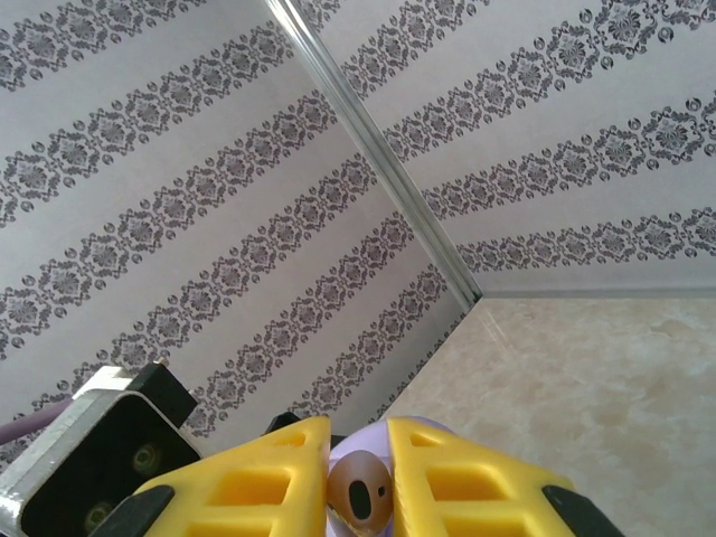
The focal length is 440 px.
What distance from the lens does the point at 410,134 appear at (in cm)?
78.1

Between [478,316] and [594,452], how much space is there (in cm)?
38.5

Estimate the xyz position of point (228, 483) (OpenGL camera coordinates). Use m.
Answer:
(-0.021, -0.034, -0.070)

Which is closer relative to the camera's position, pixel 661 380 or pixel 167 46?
pixel 661 380

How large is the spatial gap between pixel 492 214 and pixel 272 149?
39.7 cm

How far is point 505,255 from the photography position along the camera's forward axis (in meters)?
0.81

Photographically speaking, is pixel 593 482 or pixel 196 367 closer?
pixel 593 482

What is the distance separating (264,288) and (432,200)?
1.193 feet

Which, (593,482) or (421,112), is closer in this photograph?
(593,482)

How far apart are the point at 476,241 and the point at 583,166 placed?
0.908 feet

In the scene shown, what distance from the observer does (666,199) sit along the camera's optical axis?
0.54 metres

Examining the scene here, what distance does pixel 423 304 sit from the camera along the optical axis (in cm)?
89.7

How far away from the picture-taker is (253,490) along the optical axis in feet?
0.24

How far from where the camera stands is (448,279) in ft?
3.04

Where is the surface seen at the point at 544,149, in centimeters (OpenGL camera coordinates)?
(26.2, 17.4, -61.6)

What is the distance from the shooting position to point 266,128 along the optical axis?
751mm

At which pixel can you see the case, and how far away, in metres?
(360, 476), 0.091 metres

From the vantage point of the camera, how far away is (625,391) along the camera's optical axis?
1.648ft
